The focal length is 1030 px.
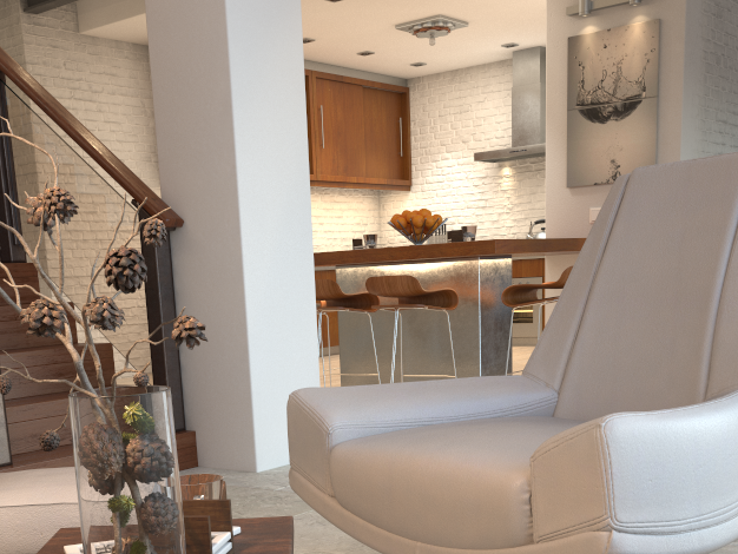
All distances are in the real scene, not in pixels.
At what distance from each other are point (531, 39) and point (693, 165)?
8187mm

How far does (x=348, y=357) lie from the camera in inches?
258

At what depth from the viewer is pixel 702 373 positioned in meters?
2.29

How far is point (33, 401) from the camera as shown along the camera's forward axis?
414cm

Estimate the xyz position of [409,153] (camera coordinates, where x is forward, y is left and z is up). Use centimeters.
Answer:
(1204, -43, 130)

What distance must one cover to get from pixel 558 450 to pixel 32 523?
957 millimetres

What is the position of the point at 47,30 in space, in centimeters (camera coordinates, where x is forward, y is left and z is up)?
(878, 257, 191)

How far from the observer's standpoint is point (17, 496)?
6.07 ft

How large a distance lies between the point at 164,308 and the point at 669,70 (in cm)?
448

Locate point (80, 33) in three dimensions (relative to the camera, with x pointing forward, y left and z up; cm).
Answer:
(903, 237, 194)

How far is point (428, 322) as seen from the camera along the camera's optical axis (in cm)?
620

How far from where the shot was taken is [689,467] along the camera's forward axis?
1771 mm

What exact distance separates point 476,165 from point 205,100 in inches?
295

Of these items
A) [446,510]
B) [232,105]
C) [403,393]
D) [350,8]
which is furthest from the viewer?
[350,8]

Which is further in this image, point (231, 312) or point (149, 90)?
point (149, 90)

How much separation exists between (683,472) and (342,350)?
4877mm

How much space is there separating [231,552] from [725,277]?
1369mm

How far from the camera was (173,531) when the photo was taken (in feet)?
3.75

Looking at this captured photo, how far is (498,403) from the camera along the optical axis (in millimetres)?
2564

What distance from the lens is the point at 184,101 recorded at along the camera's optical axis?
14.3 ft

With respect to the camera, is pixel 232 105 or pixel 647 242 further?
pixel 232 105

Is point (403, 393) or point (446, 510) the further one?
point (403, 393)

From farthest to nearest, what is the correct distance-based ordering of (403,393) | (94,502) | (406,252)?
(406,252), (403,393), (94,502)
